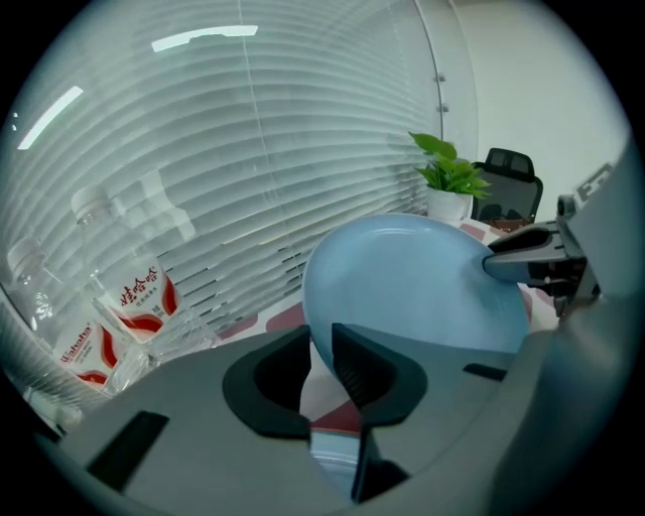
Is the spot at (x=403, y=292) at a shallower depth than the spot at (x=309, y=164)? Write 1 for yes and 0 for no.
Answer:
1
please estimate depth for the spot at (x=366, y=288)
Roughly is fine.
Answer:
roughly 16 centimeters
distance from camera to the spot at (x=455, y=314)? Roughly is fine.
Answer:
roughly 13 centimeters
What's the camera's distance to the spot at (x=388, y=179)? Roughly is fine.
Answer:
roughly 31 centimeters
Estimate depth: the spot at (x=302, y=120). Roughly is fine.
Answer:
roughly 16 centimeters
Say the depth of the spot at (x=266, y=174). Roughly is fine.
Answer:
roughly 17 centimeters
what's the real distance the spot at (x=366, y=288) to the spot at (x=388, y=179)
Roughly is fine.
Answer:
roughly 28 centimeters
